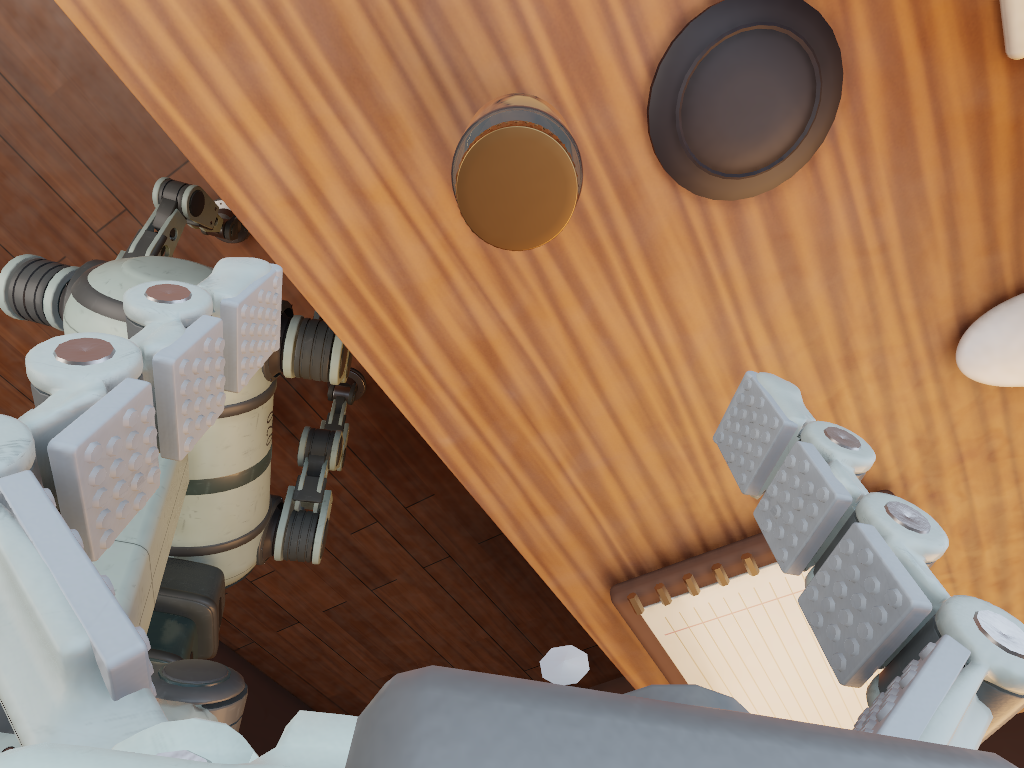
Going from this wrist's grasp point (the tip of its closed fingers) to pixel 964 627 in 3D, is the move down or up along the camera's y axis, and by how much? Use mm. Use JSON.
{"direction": "down", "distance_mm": 42}

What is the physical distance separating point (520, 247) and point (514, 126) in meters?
0.070

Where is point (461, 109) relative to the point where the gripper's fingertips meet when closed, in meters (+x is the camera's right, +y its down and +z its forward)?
(-0.039, -0.201, 0.295)

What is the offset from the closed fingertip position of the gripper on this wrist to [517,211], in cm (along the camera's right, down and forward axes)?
(0.3, -9.7, 20.5)

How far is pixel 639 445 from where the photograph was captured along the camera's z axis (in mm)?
605

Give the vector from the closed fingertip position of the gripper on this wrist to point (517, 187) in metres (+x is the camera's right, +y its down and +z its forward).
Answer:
(0.003, -0.110, 0.198)

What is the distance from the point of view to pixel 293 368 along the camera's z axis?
830mm

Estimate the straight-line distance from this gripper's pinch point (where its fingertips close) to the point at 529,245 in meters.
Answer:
0.230

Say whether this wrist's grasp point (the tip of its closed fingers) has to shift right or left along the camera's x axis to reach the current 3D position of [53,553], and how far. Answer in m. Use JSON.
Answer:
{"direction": "left", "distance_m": 0.050}

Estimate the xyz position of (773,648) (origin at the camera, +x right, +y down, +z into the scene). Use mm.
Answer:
(323, 326, 723)

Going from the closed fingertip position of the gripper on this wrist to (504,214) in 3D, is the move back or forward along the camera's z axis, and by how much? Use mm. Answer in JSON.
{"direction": "forward", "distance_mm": 206}

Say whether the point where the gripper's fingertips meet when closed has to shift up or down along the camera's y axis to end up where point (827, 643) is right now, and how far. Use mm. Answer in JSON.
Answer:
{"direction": "down", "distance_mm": 53}

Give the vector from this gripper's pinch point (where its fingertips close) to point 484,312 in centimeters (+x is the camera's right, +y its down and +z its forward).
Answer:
(-2.5, -5.8, 38.0)

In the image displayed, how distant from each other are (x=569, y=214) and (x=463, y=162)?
7.0 cm

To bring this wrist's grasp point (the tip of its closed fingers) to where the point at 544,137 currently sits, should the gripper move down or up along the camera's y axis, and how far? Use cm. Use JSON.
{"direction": "up", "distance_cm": 13.3}

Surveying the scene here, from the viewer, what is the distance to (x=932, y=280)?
1.671 ft

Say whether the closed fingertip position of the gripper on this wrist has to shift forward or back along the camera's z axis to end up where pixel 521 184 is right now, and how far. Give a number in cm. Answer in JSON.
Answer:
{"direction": "forward", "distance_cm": 19.7}

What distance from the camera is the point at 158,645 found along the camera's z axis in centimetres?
76.1

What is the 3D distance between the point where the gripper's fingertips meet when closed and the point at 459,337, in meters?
0.398

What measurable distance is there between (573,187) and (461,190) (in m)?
0.066
